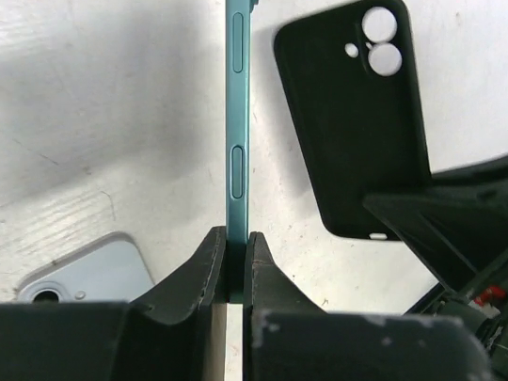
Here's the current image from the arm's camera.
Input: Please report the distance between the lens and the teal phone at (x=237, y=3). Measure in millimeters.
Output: 112
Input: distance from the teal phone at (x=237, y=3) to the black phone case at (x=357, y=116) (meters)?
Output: 0.131
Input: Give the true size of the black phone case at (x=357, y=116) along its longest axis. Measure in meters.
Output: 0.145
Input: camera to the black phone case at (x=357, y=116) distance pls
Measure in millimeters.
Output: 223
